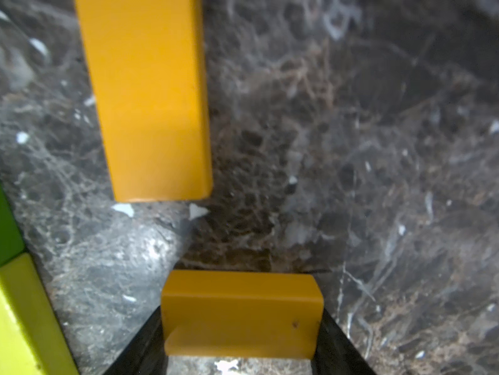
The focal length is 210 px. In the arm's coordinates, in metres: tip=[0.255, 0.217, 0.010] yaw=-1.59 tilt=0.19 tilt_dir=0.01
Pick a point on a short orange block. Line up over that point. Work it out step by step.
Short orange block: pixel (240, 298)
Going straight down, the gripper lands at: (239, 310)
Offset right in the picture ~ 0.001 m
Offset up in the picture ~ 0.018 m
Picture right, in the arm's axes = (cos(yaw), sin(yaw)) = (cos(-1.59), sin(-1.59)) = (-0.019, -1.000)
Picture up, in the arm's axes = (-sin(yaw), cos(yaw)) = (1.000, -0.019)
Move = offset right * picture right + offset up * picture up = 0.001 * (-0.019, -1.000) + 0.018 * (1.000, -0.019) = (0.018, -0.001) m
New position = tip + move = (0.255, 0.217) + (0.018, -0.001) = (0.273, 0.216) m
Length of the move = sqrt(0.018**2 + (-0.001)**2) = 0.018 m
Already lined up (within 0.02 m)? 0.018 < 0.02, so yes
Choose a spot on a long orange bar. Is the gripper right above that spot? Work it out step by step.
Long orange bar: pixel (148, 97)
Going straight down, the gripper lands at: (239, 310)
Offset right in the picture ~ -0.025 m
Offset up in the picture ~ 0.082 m
Picture right, in the arm's axes = (cos(yaw), sin(yaw)) = (cos(-1.59), sin(-1.59)) = (-0.019, -1.000)
Picture up, in the arm's axes = (-sin(yaw), cos(yaw)) = (1.000, -0.019)
Move = offset right * picture right + offset up * picture up = -0.025 * (-0.019, -1.000) + 0.082 * (1.000, -0.019) = (0.082, 0.023) m
New position = tip + move = (0.255, 0.217) + (0.082, 0.023) = (0.337, 0.240) m
Length of the move = sqrt(0.082**2 + 0.023**2) = 0.085 m
Lined up (within 0.02 m)? 0.085 >= 0.02, so no
